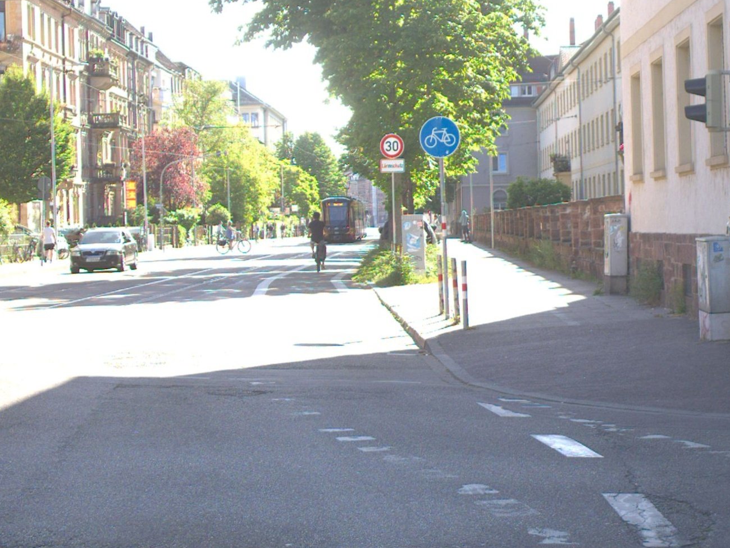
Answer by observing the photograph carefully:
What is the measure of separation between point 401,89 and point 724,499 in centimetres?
3789

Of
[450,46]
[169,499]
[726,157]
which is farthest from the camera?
[450,46]

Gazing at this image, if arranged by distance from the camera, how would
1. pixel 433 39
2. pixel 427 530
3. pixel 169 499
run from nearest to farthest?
pixel 427 530 < pixel 169 499 < pixel 433 39

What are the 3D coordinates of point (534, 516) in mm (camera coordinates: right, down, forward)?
(865, 1224, 9792)

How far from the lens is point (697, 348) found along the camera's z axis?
20.0 m

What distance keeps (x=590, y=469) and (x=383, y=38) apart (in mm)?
37408

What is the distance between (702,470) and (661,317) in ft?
43.9

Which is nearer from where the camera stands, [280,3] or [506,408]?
[506,408]

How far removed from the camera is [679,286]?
26.9 meters

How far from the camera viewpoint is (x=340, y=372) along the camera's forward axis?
19.9 meters

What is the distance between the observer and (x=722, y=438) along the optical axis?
44.9 feet

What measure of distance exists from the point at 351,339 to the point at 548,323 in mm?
2632

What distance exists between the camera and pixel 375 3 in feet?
161

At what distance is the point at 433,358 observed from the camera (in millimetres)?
22696

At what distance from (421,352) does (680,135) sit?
20.2ft

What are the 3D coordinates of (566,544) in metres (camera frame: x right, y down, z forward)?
(0.96, 1.27, 9.12)

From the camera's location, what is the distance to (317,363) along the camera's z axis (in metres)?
21.3

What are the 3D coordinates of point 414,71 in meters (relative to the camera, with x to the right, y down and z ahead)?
(1.24, -5.01, 47.89)

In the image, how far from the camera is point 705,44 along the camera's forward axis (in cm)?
2412

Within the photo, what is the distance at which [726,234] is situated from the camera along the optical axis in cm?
2252

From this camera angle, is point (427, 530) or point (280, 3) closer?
point (427, 530)

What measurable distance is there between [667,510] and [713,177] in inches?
538

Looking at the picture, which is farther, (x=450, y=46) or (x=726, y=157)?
(x=450, y=46)
